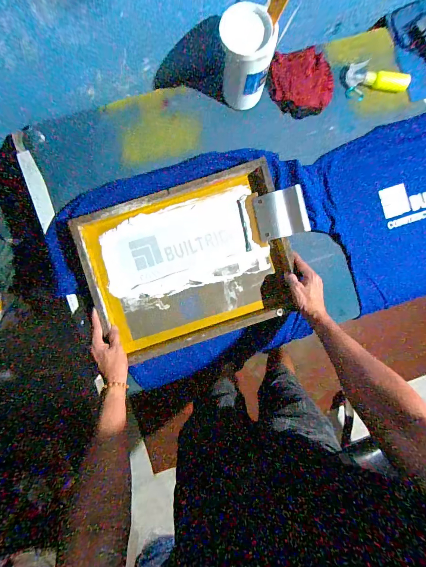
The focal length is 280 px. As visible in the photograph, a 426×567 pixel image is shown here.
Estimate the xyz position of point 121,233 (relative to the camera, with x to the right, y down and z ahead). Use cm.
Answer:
(-21.4, -11.8, 66.0)

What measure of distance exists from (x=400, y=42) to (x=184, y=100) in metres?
0.557

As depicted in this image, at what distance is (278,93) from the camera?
67.5 centimetres

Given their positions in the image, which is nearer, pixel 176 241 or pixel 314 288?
pixel 314 288

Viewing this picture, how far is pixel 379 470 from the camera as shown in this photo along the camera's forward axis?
0.399 m

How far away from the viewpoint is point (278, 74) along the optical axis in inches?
26.61

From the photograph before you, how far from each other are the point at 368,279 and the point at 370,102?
43.0cm

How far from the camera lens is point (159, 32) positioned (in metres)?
0.589

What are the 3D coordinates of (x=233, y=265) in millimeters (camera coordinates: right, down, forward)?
(49, -42, 667)

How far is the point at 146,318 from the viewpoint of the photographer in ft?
2.201

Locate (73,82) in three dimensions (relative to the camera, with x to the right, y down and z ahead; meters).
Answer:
(-0.298, -0.430, 0.602)

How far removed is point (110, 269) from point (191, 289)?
197 mm

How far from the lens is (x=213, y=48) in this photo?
0.607 m

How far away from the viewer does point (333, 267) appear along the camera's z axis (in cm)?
70.9

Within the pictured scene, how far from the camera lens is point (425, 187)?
696 millimetres

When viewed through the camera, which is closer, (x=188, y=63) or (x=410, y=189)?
(x=188, y=63)

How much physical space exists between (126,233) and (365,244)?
22.84 inches

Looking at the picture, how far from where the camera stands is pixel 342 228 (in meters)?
0.680

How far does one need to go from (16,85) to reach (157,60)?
0.960ft

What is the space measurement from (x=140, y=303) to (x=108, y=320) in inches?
3.20
